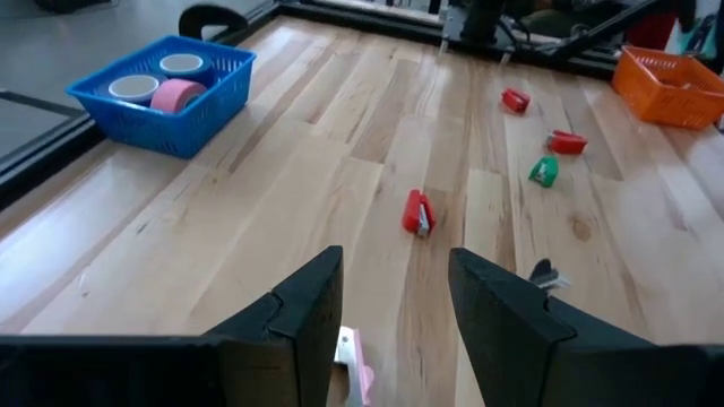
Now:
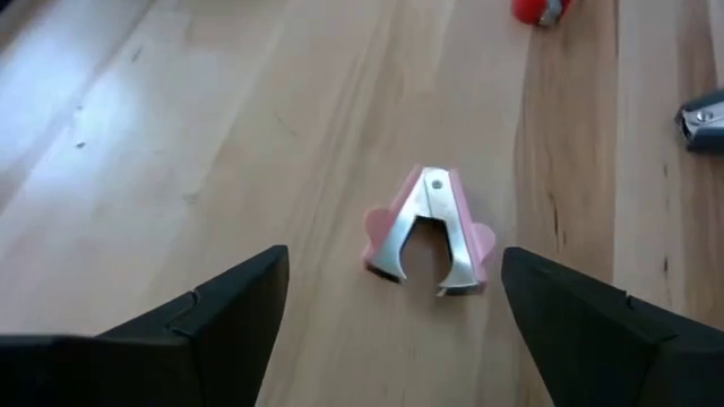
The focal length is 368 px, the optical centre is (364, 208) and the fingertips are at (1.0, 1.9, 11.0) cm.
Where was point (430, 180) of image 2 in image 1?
[341, 336]
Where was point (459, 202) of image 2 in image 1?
[358, 351]
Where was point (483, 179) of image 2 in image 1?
[376, 335]
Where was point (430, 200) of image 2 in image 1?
[340, 350]
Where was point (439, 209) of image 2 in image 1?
[345, 356]
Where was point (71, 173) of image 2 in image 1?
[73, 317]
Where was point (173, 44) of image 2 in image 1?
[171, 223]
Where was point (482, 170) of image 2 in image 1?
[376, 329]
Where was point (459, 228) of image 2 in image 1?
[356, 370]
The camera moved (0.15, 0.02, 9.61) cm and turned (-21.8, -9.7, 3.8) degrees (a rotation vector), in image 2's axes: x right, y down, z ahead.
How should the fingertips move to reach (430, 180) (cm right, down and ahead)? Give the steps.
In image 1: (341, 336)
Lens distortion: small
With the camera's turn undone = (341, 336) rotated by (21.8, 9.7, -3.8) degrees = (407, 190)
Parallax in x = 407 - 430 = -23 px
Pixels from centre = 407 - 364 = 43 px
Depth = (focal length * move right - pixels from centre * move ahead) / parallax = (368 * 0.15 - 43 * 9.61) / (-23) = (55.2 - 413.23) / (-23) = -358.03 / (-23) = 15.6 cm
Right of the camera = (x - centre x) * depth / focal length = (430 - 364) * 15.6 / 368 = 2.8 cm
Down from the camera = (y - centre y) * depth / focal length = (180 - 208) * 15.6 / 368 = -1.2 cm
From the fingertips = (right, down, depth) - fingertips = (2.8, -1.2, 15.6) - (1.0, 1.9, 11.0) = (1.8, -3.1, 4.6) cm
Between the fingers? no
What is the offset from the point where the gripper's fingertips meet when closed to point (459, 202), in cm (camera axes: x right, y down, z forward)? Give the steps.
In image 1: (358, 351)
Lens distortion: small
With the camera's turn undone = (358, 351) rotated by (21.8, 9.7, -3.8) degrees = (424, 203)
Parallax in x = 424 - 459 = -35 px
Pixels from centre = 424 - 364 = 60 px
Depth = (focal length * move right - pixels from centre * move ahead) / parallax = (368 * 0.15 - 60 * 9.61) / (-35) = (55.2 - 576.6) / (-35) = -521.4 / (-35) = 14.9 cm
Right of the camera = (x - centre x) * depth / focal length = (459 - 364) * 14.9 / 368 = 3.8 cm
Down from the camera = (y - centre y) * depth / focal length = (202 - 208) * 14.9 / 368 = -0.2 cm
From the fingertips = (right, down, depth) - fingertips = (3.8, -0.2, 14.9) - (1.0, 1.9, 11.0) = (2.8, -2.1, 3.9) cm
Between the fingers? no
